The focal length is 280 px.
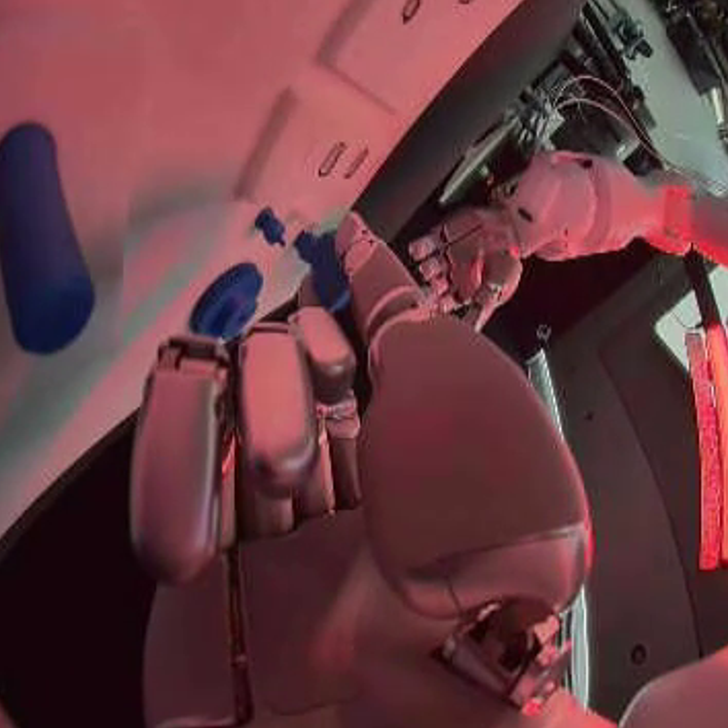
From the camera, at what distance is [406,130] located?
0.22 m

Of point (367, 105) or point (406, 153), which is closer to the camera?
point (367, 105)

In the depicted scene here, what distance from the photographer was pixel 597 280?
201.1cm

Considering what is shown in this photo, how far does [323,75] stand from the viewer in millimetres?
98

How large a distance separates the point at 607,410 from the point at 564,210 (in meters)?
2.08

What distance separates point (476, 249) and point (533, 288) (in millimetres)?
2809

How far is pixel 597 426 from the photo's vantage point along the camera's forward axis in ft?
5.10

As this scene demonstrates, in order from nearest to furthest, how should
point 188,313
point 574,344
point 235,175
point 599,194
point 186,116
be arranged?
point 186,116 < point 235,175 < point 188,313 < point 599,194 < point 574,344

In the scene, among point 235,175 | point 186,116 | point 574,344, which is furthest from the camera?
point 574,344

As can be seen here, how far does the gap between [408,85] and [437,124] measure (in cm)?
13.5

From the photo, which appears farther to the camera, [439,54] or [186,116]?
[439,54]

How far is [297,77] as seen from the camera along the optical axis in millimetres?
90

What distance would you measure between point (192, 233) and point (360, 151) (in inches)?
4.95

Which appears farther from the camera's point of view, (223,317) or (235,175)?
(223,317)

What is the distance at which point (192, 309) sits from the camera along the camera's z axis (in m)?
0.17

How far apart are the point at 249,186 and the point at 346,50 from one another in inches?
2.73

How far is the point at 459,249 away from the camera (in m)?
0.29

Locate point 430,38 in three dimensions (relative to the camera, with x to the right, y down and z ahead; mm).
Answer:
(38, -154, 114)

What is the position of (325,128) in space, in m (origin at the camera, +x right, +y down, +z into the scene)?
(-0.022, -0.101, 0.126)

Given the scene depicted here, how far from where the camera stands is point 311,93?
10.1cm

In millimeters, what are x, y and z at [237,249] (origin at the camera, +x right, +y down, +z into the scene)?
(-84, -59, 164)

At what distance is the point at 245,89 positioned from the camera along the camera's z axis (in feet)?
0.25

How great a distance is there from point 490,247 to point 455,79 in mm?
149
